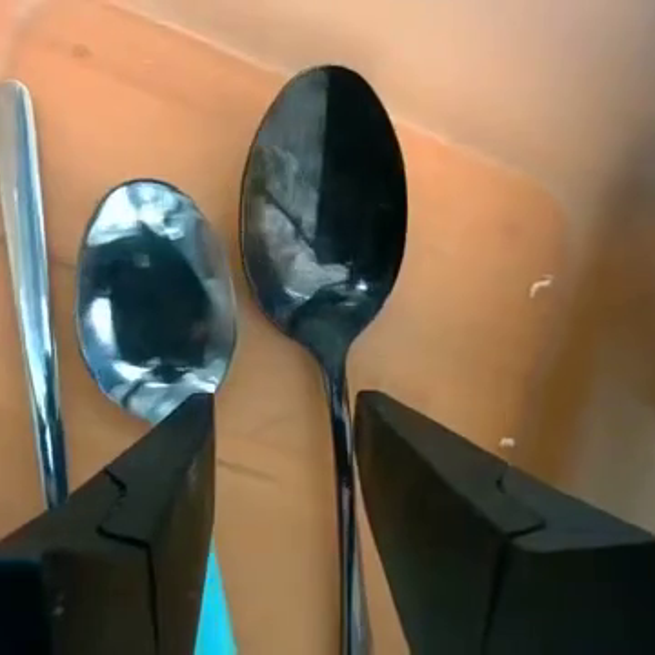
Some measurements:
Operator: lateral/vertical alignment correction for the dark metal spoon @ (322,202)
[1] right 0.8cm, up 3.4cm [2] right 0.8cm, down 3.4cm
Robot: [1]
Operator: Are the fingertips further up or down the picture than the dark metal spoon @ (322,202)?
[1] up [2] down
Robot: [2]
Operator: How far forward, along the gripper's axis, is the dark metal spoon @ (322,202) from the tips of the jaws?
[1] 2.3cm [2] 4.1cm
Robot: [2]
